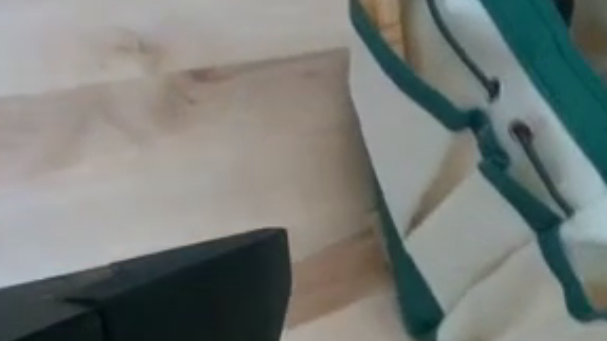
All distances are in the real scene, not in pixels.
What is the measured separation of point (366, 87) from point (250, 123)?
0.077 m

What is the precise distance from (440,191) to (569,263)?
0.057m

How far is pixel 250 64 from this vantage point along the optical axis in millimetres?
353

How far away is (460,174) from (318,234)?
88 millimetres

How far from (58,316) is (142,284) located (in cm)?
1.3

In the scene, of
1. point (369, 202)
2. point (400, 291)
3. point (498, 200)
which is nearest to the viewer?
point (498, 200)

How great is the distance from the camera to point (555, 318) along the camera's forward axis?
0.808 ft

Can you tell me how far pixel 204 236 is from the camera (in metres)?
0.302

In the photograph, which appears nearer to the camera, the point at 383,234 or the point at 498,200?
the point at 498,200

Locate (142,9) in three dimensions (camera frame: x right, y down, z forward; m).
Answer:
(-0.076, -0.078, 0.345)

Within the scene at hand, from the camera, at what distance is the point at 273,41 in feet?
1.201

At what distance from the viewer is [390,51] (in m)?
0.263

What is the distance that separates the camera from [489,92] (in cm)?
24.3

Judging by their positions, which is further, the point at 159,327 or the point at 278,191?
the point at 278,191

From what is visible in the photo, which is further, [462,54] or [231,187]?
[231,187]

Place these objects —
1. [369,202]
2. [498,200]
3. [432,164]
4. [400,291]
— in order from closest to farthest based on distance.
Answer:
[498,200] < [432,164] < [400,291] < [369,202]

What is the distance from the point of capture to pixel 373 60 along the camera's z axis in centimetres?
27.0

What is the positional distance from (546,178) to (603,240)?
0.029 meters

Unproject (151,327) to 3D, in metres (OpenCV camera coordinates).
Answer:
(-0.016, 0.017, 0.078)

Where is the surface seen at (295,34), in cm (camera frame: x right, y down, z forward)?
(-0.3, -7.3, 37.3)

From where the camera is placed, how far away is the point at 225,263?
0.094m

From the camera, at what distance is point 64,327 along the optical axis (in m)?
0.065

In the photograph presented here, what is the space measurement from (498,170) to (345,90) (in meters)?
0.146
